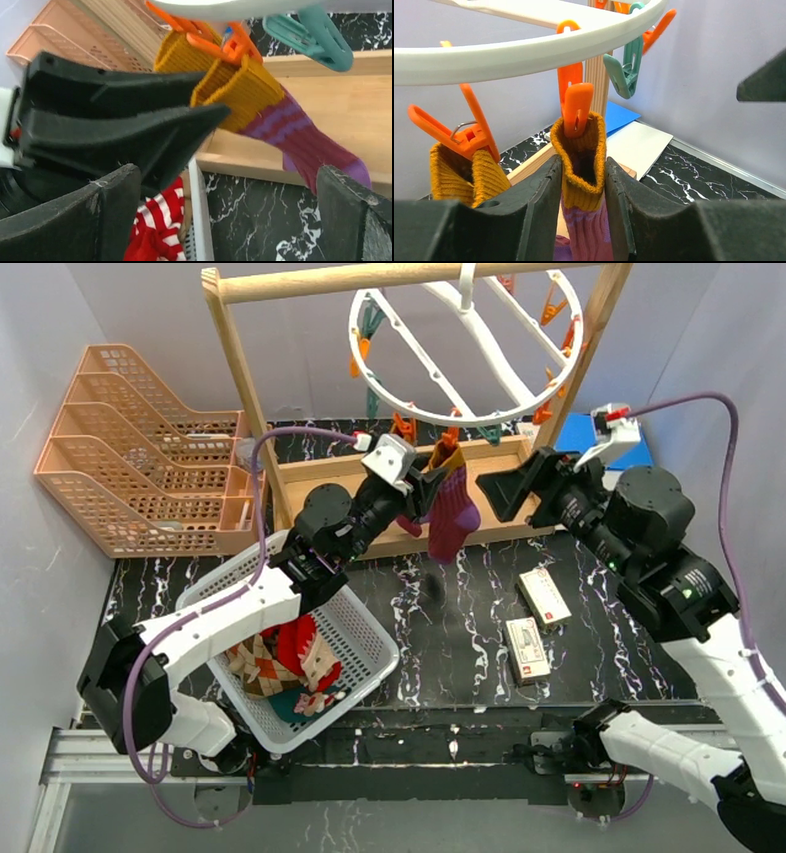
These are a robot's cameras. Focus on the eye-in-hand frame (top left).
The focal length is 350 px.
Measured from the fingertips, the sock at pixel (x=305, y=136) is 6.0 inches away.
